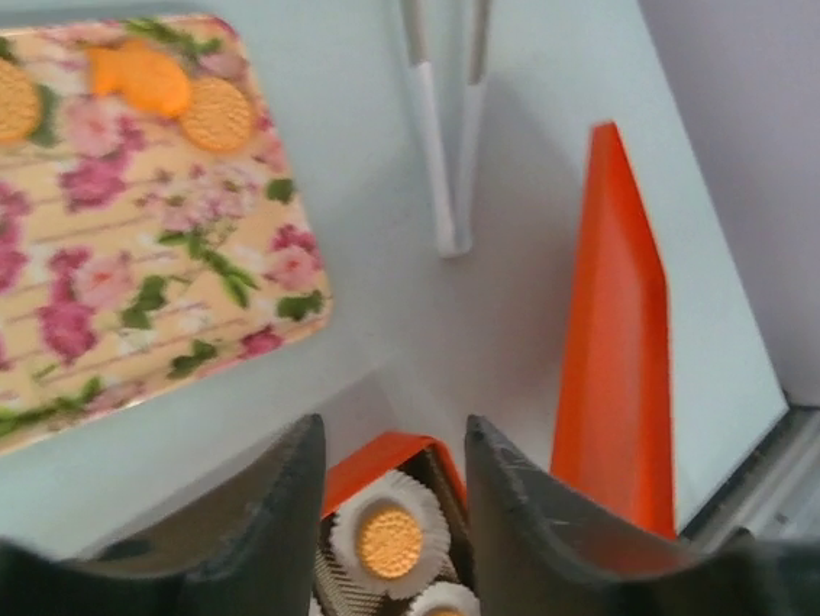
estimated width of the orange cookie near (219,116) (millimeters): 39
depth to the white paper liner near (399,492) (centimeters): 43.9
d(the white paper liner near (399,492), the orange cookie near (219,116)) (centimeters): 27.5
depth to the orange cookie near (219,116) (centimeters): 38.9
